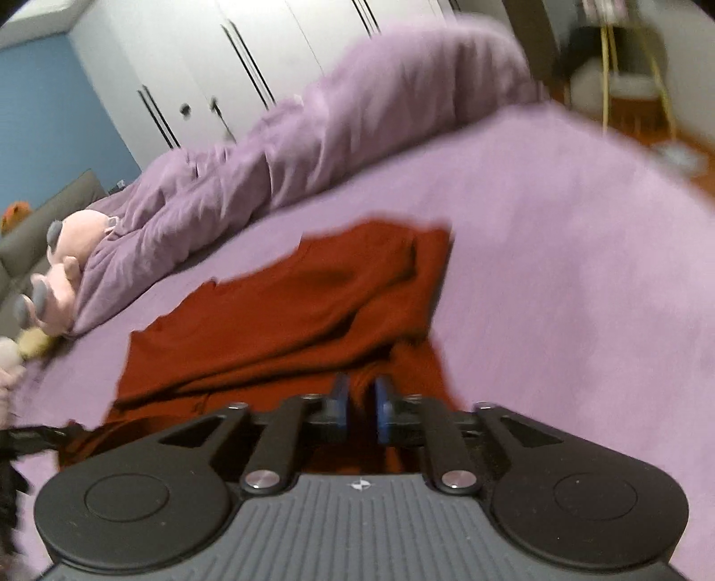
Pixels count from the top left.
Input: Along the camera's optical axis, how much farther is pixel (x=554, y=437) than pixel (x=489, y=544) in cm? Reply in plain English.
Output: It's 2.7 centimetres deeper.
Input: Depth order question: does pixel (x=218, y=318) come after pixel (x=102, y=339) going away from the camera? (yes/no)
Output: No
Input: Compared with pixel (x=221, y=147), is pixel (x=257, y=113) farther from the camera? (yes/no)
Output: Yes
